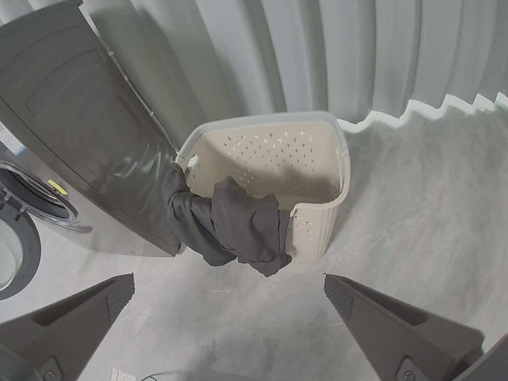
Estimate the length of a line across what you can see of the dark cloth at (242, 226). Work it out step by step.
True size ≈ 25.0 cm
Edges: (166, 208), (286, 237)
Size in pixels = √((286 - 166)² + (237 - 208)²) = 123 px
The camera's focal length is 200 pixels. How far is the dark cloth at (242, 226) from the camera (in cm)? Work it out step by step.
Depth = focal length · true size / size in pixels = 200 · 25.0 / 123 = 40.7 cm
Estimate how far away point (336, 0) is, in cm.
48.0
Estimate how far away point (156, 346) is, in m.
0.530
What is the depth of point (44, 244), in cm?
112.3
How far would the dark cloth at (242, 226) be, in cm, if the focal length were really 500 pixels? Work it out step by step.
Depth = focal length · true size / size in pixels = 500 · 25.0 / 123 = 101.6 cm
